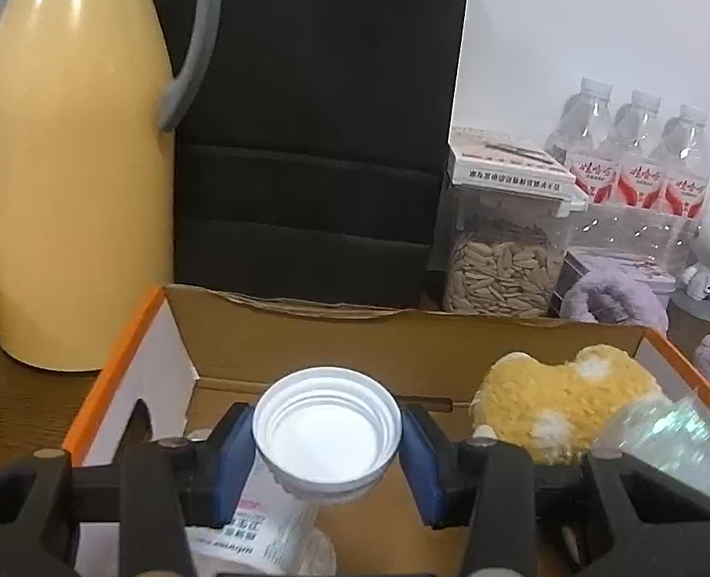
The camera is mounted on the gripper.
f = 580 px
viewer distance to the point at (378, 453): 13 centimeters
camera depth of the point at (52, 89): 28 centimeters
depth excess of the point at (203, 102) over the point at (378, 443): 30 centimeters
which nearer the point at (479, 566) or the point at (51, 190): the point at (479, 566)
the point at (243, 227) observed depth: 47 centimeters
